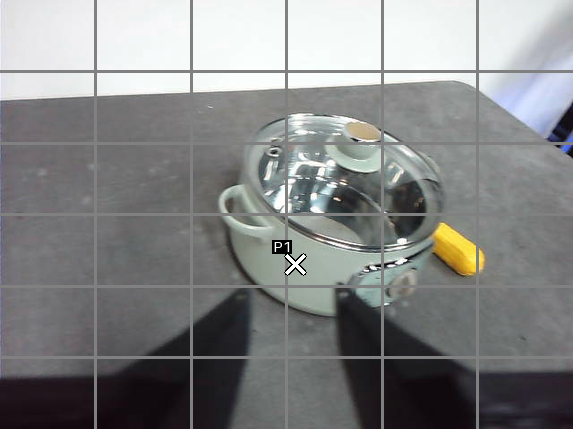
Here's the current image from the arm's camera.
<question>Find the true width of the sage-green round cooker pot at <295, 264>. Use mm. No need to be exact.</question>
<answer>I'd estimate 215 mm.</answer>
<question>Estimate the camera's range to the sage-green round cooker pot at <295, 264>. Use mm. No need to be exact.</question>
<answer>413 mm or so.</answer>
